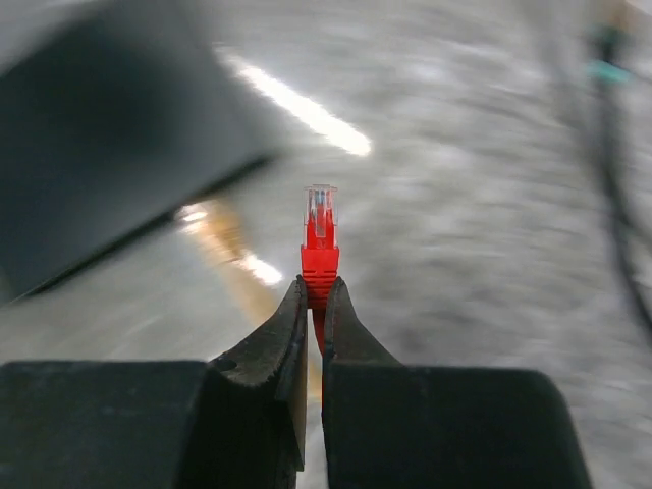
Question: 10 centimetres: is the surface at (602, 92) farther than that from the camera?
Answer: Yes

Question: Of the surface at (111, 277) and the surface at (567, 173), which sits deeper in the scene?
Answer: The surface at (111, 277)

Question: Quick sanity check: the surface at (560, 106) more than 30 centimetres out from the camera?
Answer: No

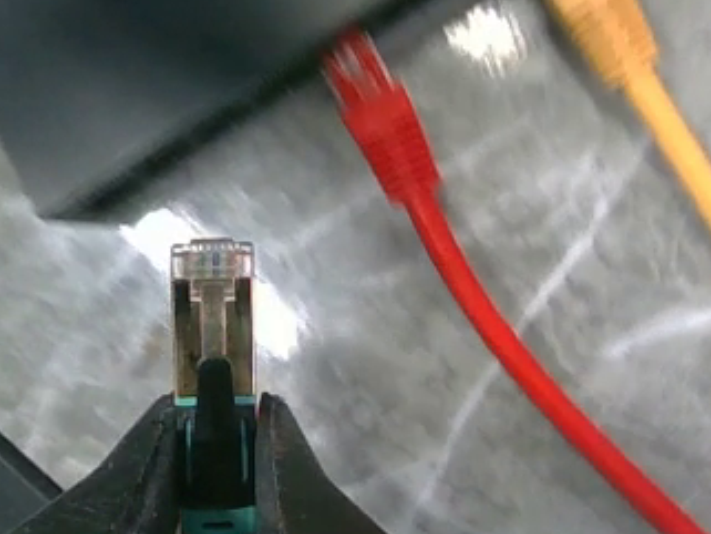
Question: 8 centimetres: is the surface at (435, 74) farther than that from the camera?
Answer: Yes

Question: Of the surface at (54, 426) and the surface at (111, 78), which sits deeper in the scene?
Answer: The surface at (54, 426)

Question: Quick sanity check: the surface at (165, 302) more than 40 centimetres out from the camera?
Answer: No

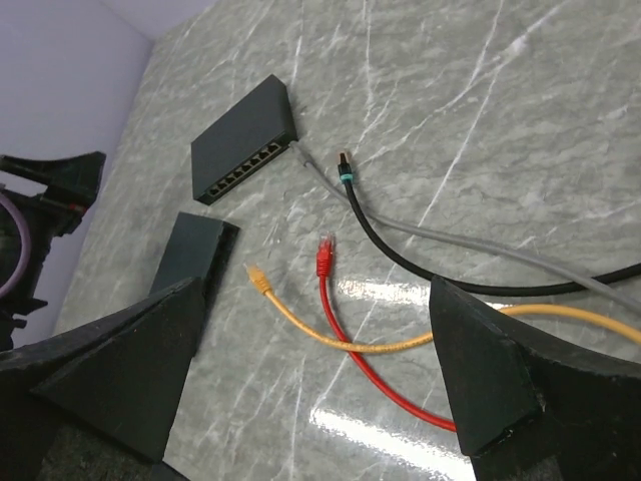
Question: 170 centimetres: is the surface at (67, 270) farther than that from the camera?
Answer: No

Question: Of the surface at (234, 297) and the surface at (442, 276), which sits deeper in the scene?
Answer: The surface at (234, 297)

Question: Quick sanity check: the surface at (345, 121) more than 20 centimetres out from the camera?
Answer: Yes

